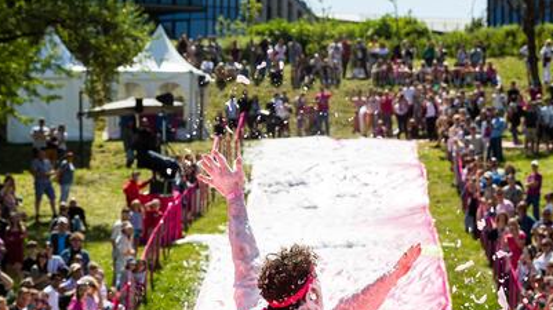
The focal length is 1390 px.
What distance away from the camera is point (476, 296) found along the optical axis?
19969 mm

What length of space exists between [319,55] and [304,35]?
420 inches

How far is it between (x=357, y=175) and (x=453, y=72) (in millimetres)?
13588

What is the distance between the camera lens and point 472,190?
24171mm

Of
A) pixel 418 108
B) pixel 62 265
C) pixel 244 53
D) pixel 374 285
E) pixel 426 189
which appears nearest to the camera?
pixel 374 285

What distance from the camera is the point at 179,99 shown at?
3648cm

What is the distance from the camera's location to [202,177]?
7.67 m

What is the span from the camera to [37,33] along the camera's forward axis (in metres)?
31.1

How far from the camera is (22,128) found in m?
38.4

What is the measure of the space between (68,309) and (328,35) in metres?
40.0

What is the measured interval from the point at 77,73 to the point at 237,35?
75.2 ft

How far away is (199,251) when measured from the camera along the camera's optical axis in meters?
24.1

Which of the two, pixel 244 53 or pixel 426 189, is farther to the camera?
pixel 244 53

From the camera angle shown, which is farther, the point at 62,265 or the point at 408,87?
the point at 408,87

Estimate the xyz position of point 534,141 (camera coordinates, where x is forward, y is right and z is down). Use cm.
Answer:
(3308, 617, -33)

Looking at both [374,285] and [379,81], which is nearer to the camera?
[374,285]

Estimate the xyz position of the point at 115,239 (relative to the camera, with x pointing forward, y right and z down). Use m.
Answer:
(21.12, -2.44, 1.27)

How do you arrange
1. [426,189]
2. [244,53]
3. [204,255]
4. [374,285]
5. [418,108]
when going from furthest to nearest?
[244,53], [418,108], [426,189], [204,255], [374,285]

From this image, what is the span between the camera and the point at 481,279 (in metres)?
20.9

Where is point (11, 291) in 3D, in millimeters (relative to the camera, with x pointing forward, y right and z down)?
(20319, -3840, 1983)

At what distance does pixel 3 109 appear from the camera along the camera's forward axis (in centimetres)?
3379

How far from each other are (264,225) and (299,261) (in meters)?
20.1

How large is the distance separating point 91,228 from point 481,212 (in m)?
8.36
